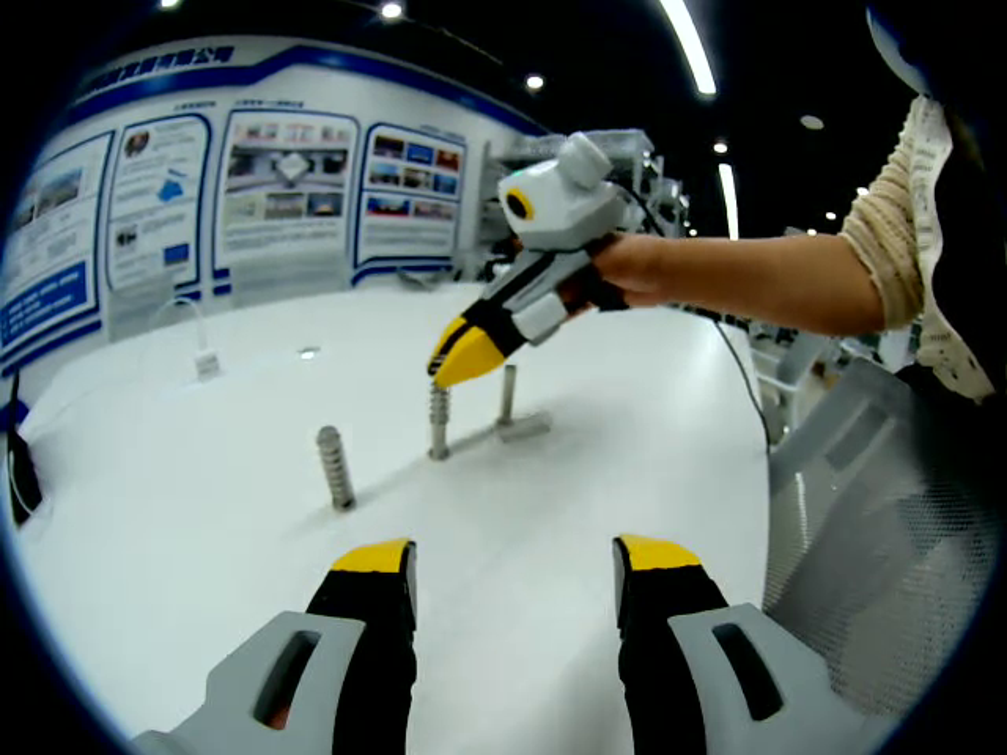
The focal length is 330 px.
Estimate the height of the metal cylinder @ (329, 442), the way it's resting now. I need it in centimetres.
The metal cylinder @ (329, 442) stands 5.7 centimeters high.
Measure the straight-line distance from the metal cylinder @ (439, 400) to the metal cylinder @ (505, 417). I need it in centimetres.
Between the metal cylinder @ (439, 400) and the metal cylinder @ (505, 417), the distance is 9.2 centimeters.
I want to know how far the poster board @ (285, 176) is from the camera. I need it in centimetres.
From the viewpoint of this photo, the poster board @ (285, 176) is 139.6 centimeters away.
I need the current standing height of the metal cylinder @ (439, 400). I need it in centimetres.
As it sits, the metal cylinder @ (439, 400) is 5.5 centimeters tall.
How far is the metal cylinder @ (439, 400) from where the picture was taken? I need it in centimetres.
The metal cylinder @ (439, 400) has a depth from the camera of 23.6 centimeters.
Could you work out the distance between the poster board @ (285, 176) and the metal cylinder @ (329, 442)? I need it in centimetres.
Measured point to point, the poster board @ (285, 176) and the metal cylinder @ (329, 442) are 218.1 centimeters apart.
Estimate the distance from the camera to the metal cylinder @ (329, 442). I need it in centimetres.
In camera coordinates, the metal cylinder @ (329, 442) has a depth of 16.8 centimeters.
